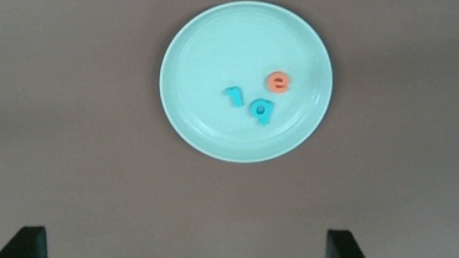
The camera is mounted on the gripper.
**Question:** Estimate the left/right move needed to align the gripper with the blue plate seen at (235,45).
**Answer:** Right 2.9 cm.

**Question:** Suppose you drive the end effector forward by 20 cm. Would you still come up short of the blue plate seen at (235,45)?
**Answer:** Yes.

